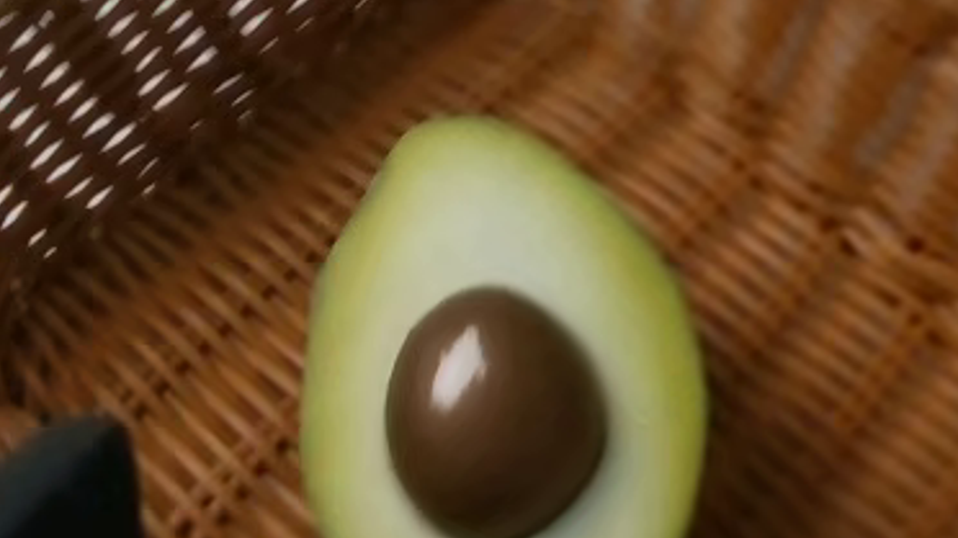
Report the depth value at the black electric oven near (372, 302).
I can't answer that: there isn't a black electric oven in the photo.
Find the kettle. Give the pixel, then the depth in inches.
I can't find the kettle in this picture.
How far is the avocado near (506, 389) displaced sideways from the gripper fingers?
Close to 1.1 inches to the left.
